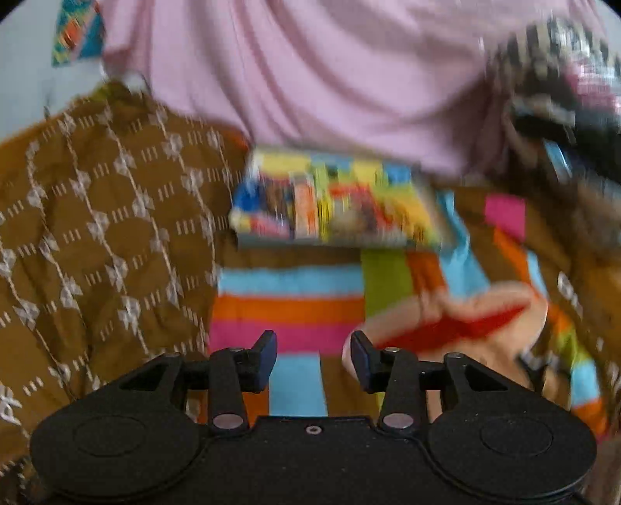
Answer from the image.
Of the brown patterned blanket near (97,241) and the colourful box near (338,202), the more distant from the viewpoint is the colourful box.
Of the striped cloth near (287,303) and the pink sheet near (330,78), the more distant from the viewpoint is the pink sheet.
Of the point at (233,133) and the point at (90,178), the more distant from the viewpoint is the point at (233,133).
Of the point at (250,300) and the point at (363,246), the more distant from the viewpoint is the point at (363,246).
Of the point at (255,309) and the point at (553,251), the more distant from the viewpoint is the point at (553,251).
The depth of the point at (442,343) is 37.1 cm.
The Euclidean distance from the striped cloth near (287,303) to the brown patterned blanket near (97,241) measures 26.4 cm.
